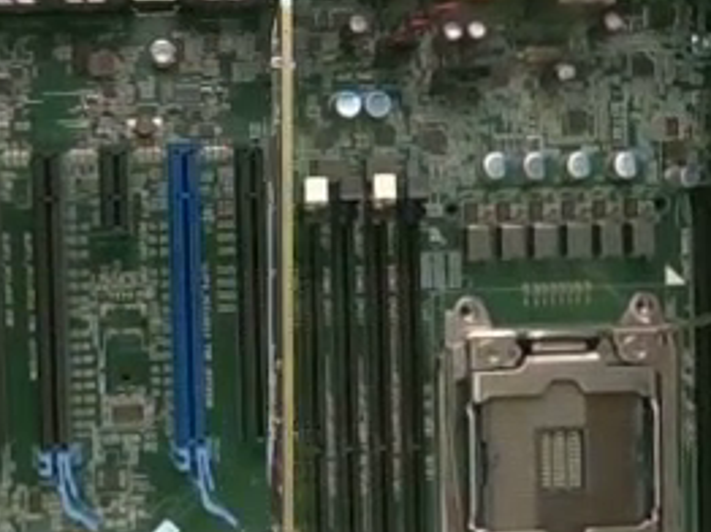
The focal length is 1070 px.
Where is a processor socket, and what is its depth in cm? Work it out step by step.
Pixel: (557, 416)
Edges: (440, 462), (676, 455)
Size in pixels = sqrt((676 - 440)^2 + (462 - 455)^2) = 236 px
Physical size ≈ 7.6 cm
Depth = focal length * physical size / size in pixels = 1070 * 7.6 / 236 = 34.5 cm
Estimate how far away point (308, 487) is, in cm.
33.0
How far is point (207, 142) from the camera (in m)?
0.331
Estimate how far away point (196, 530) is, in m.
0.332
